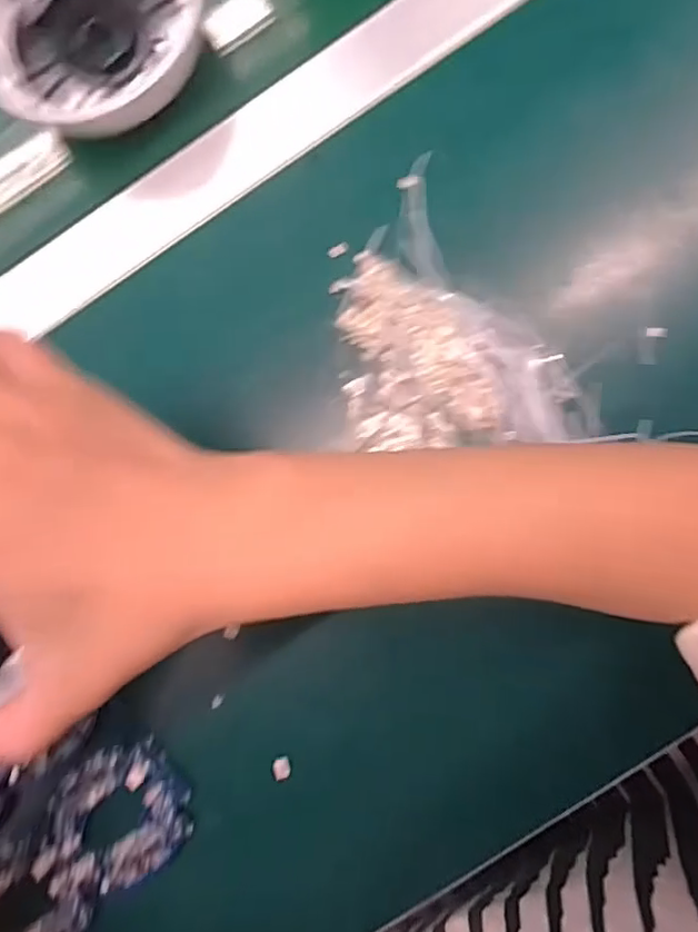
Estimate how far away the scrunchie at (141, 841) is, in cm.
32.0
